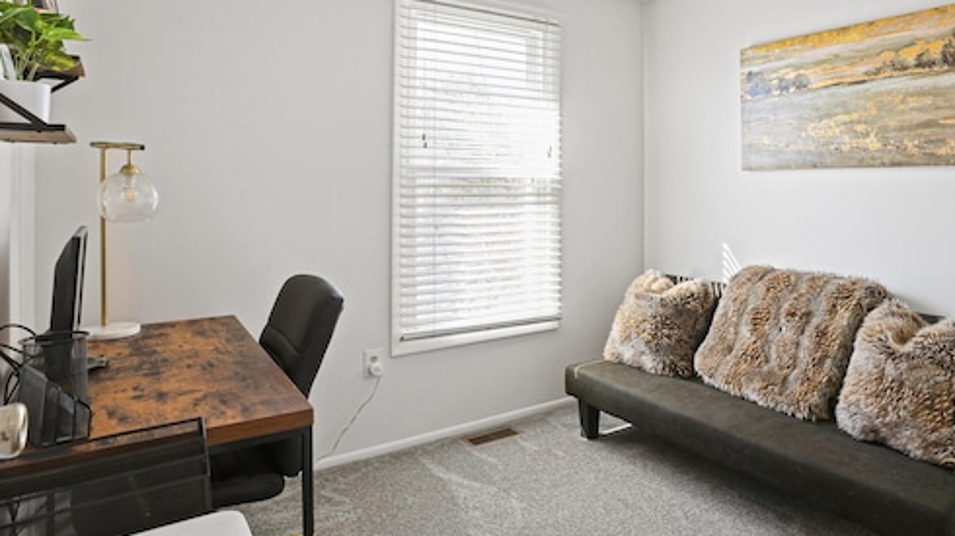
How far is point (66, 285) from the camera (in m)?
1.601
